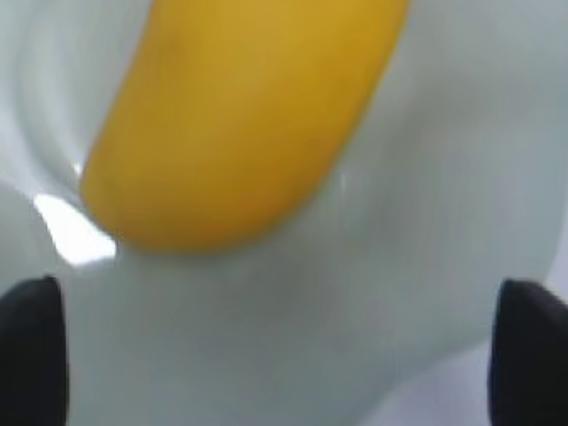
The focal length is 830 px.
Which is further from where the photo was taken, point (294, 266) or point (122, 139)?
point (294, 266)

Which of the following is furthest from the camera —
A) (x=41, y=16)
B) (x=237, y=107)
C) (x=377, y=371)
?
(x=41, y=16)

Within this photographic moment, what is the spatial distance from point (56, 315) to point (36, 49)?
0.141 m

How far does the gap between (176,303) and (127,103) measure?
6.0cm

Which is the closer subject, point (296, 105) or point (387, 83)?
point (296, 105)

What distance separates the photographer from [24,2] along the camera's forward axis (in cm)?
23.5

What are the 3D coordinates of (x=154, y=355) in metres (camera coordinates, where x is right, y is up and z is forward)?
(-0.035, -0.038, 0.231)

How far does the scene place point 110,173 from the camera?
0.645 ft

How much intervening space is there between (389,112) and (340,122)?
0.039m

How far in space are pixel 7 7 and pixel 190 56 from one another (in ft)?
0.249

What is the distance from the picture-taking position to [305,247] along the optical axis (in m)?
0.227

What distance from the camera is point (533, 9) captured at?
21.5 cm

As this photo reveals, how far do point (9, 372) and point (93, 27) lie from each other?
0.520ft

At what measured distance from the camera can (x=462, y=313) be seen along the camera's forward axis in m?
0.203

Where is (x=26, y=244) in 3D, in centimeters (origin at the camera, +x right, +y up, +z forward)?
(-7.0, -0.8, 22.8)

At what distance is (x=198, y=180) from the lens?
0.627 ft

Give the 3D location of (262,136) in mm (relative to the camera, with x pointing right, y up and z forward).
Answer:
(-5, 18, 191)

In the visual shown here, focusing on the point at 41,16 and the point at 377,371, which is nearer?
the point at 377,371

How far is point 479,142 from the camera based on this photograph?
0.716ft

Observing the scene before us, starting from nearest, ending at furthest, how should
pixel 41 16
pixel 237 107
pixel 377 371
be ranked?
pixel 237 107 < pixel 377 371 < pixel 41 16

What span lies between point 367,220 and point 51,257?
0.283 ft

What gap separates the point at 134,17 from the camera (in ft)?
0.783

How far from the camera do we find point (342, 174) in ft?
0.771
